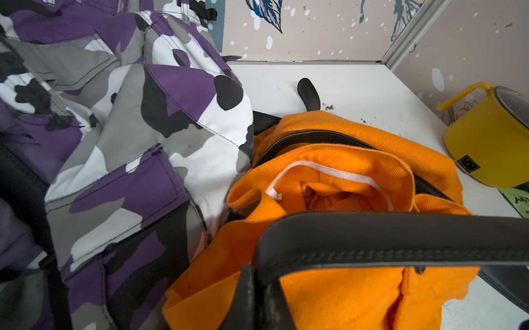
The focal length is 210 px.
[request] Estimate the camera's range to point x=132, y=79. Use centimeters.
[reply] Estimated at 20.6 centimeters.
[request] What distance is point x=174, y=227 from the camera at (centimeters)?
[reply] It's 17.1 centimeters away.
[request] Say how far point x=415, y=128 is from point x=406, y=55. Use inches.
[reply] It comes to 12.3 inches.
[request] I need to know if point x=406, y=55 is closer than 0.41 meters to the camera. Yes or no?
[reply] No.
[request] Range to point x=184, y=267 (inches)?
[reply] 6.5 inches from the camera.
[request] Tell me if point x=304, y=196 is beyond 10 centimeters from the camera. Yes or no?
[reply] Yes.
